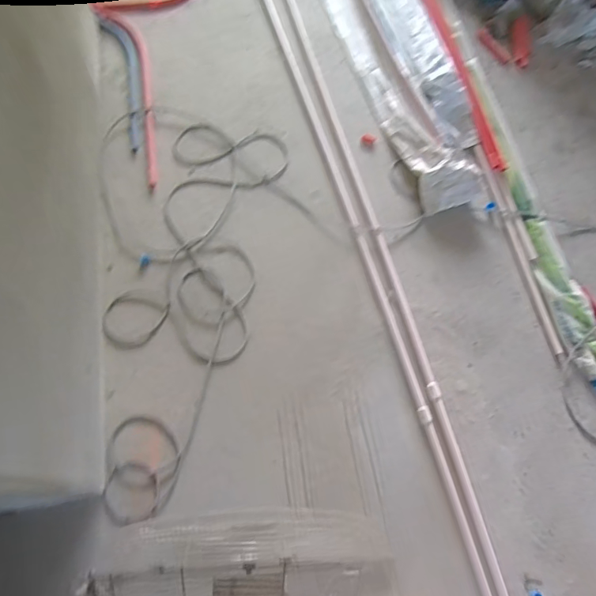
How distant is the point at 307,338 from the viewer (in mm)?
1239

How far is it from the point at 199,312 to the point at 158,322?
11.5 centimetres

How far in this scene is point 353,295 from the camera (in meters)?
1.303

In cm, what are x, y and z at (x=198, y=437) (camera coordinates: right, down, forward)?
(-25.3, 35.5, 112.6)

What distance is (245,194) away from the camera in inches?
56.47

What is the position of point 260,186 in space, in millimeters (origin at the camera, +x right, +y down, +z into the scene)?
(-124, -368, 1455)

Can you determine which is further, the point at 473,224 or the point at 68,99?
the point at 473,224

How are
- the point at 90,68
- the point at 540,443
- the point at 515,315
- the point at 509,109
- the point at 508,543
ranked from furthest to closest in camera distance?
the point at 509,109
the point at 90,68
the point at 515,315
the point at 540,443
the point at 508,543

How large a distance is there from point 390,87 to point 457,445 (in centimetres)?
128.3

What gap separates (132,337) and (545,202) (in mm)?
1458

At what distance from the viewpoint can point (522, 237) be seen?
56.71 inches

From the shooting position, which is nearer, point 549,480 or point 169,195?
point 549,480

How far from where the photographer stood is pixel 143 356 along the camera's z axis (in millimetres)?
1172

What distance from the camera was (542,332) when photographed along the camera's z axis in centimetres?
130.8

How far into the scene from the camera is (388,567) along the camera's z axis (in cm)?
103.1

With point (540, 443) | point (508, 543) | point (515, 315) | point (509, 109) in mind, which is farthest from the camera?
point (509, 109)

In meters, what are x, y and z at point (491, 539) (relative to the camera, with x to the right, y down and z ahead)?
(0.465, 0.582, 1.065)

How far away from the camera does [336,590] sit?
996 mm

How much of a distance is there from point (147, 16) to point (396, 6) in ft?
3.270

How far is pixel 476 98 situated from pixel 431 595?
1.564m

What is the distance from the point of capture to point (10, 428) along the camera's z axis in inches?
25.84

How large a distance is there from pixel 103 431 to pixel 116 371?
15.0cm

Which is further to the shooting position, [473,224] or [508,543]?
[473,224]
